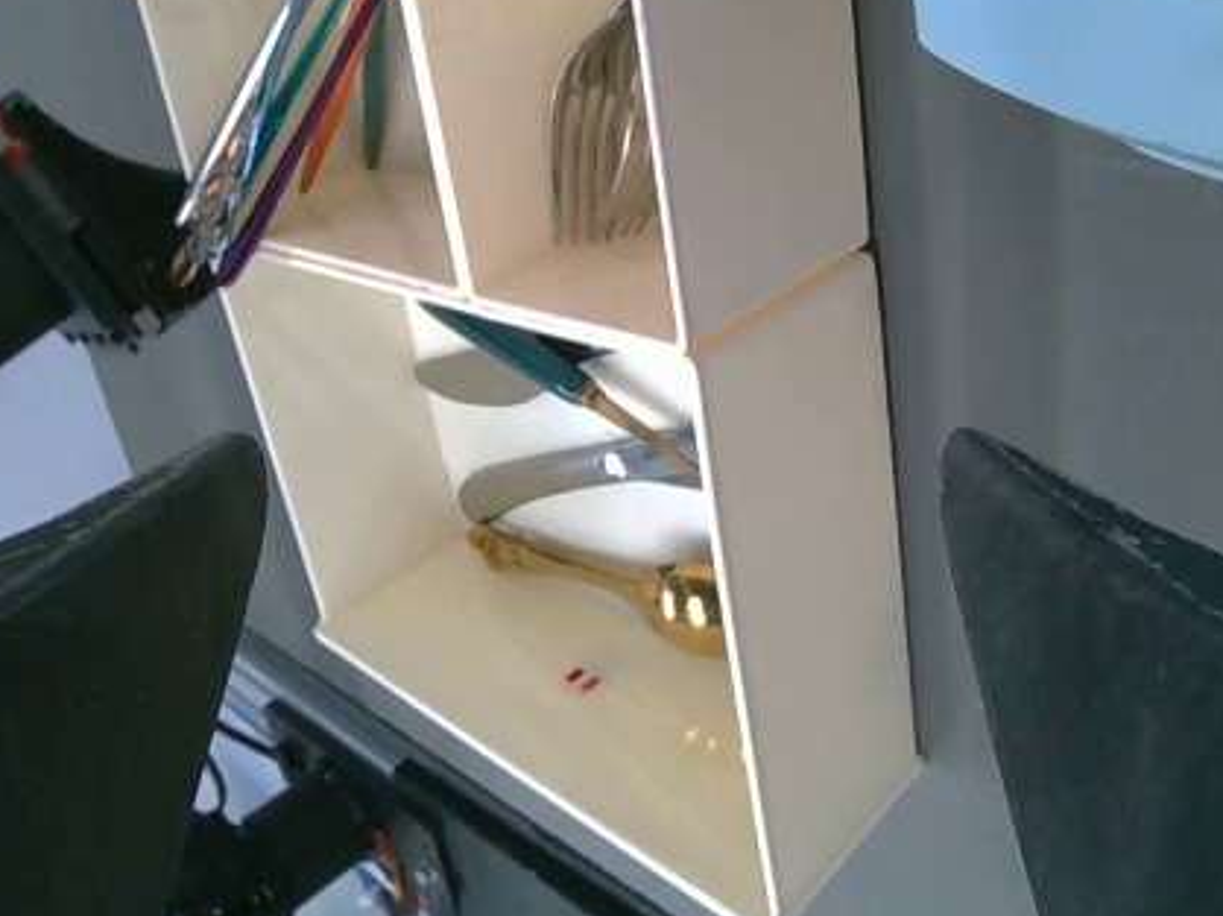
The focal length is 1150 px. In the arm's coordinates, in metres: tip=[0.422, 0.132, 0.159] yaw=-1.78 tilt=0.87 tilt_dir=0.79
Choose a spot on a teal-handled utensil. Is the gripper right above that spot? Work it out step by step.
Teal-handled utensil: at (542, 361)
Going straight down, the gripper lands at: (1082, 189)
Offset right in the picture ≈ -0.157 m
Offset up in the picture ≈ -0.098 m
Picture right, in the arm's axes = (cos(yaw), sin(yaw)) = (cos(-1.78), sin(-1.78)) = (-0.208, -0.978)
Picture up, in the arm's axes = (-sin(yaw), cos(yaw)) = (0.978, -0.208)
Move = offset right · picture right + offset up · picture up = -0.157 · (-0.208, -0.978) + (-0.098) · (0.978, -0.208) = (-0.063, 0.174) m
Goal = tip + move = (0.422, 0.132) + (-0.063, 0.174) = (0.359, 0.306) m
Length of the move = √((-0.063)² + 0.174²) = 0.185 m
Lined up (within 0.02 m)? 0.185 ≥ 0.02, so no
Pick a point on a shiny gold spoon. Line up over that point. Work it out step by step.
Shiny gold spoon: at (677, 595)
Going straight down, the gripper lands at: (1082, 189)
Offset right in the picture ≈ -0.100 m
Offset up in the picture ≈ -0.162 m
Picture right, in the arm's axes = (cos(yaw), sin(yaw)) = (cos(-1.78), sin(-1.78)) = (-0.208, -0.978)
Picture up, in the arm's axes = (-sin(yaw), cos(yaw)) = (0.978, -0.208)
Move = offset right · picture right + offset up · picture up = -0.100 · (-0.208, -0.978) + (-0.162) · (0.978, -0.208) = (-0.138, 0.131) m
Goal = tip + move = (0.422, 0.132) + (-0.138, 0.131) = (0.284, 0.263) m
Length of the move = √((-0.138)² + 0.131²) = 0.190 m
Lined up before moving (within 0.02 m)? 0.190 ≥ 0.02, so no
